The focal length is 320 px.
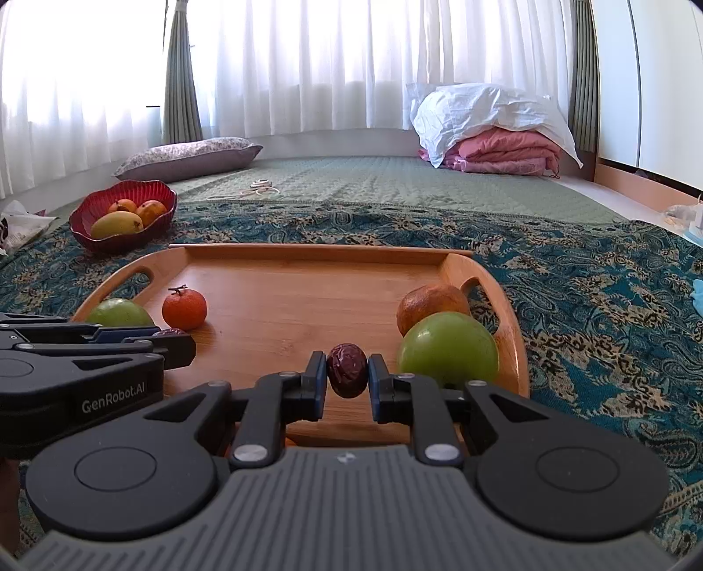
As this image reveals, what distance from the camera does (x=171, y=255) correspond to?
1.188 ft

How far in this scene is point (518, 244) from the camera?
0.464 m

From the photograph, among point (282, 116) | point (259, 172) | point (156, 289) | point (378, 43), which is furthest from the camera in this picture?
point (282, 116)

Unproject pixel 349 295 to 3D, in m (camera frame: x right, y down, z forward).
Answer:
(0.002, 0.014, 0.307)

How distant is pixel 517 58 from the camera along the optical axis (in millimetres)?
1259

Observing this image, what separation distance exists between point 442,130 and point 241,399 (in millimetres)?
1373

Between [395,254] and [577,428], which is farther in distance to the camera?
[395,254]

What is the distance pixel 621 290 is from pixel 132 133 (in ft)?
6.178

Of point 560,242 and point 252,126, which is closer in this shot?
point 560,242

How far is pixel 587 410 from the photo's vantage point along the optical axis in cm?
16.6

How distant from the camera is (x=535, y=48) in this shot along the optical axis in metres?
1.197

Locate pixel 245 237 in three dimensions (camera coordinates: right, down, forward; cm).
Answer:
(-15.3, -6.4, 47.8)

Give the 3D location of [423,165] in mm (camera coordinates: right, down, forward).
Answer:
(332, -499, 1345)

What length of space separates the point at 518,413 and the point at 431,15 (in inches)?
72.61

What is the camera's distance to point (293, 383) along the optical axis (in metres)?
0.098

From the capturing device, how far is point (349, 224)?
526 mm

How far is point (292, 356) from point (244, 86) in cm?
177.9

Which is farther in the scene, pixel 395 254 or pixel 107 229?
pixel 107 229

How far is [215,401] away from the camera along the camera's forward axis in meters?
0.075

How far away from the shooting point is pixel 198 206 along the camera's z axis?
67.0 cm

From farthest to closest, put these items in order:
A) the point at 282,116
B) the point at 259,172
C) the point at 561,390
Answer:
1. the point at 282,116
2. the point at 259,172
3. the point at 561,390

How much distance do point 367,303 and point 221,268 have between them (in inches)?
7.25

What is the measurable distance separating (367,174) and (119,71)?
4.548ft
